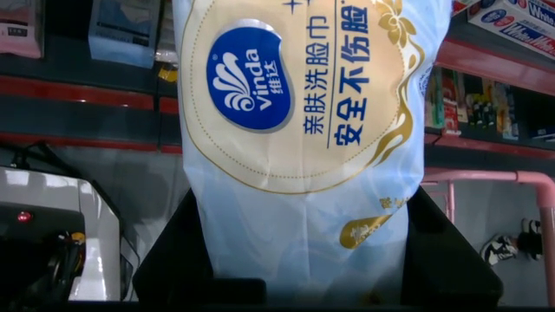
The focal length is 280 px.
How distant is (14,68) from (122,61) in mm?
188

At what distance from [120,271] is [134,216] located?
257mm

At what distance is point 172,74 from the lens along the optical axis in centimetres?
64.8

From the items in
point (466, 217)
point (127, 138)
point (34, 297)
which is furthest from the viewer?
point (466, 217)

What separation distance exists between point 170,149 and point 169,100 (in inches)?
16.79

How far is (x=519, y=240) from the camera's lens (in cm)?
162.0

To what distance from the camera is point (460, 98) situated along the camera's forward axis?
97.4 centimetres

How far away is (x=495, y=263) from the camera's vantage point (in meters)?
1.639

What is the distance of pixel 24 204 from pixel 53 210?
7.1 centimetres

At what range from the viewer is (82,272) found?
81.4 centimetres

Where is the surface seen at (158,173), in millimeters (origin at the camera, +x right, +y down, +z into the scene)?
(-451, 55, 1104)

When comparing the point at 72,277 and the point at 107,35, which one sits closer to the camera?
the point at 107,35

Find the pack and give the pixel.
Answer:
(303,113)

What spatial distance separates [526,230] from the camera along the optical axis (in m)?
1.774

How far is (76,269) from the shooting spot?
809 millimetres

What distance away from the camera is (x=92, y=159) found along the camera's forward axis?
1027 mm

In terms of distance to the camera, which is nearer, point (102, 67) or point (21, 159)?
point (102, 67)

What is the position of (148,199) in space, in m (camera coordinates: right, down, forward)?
(-0.485, 0.154, 1.095)
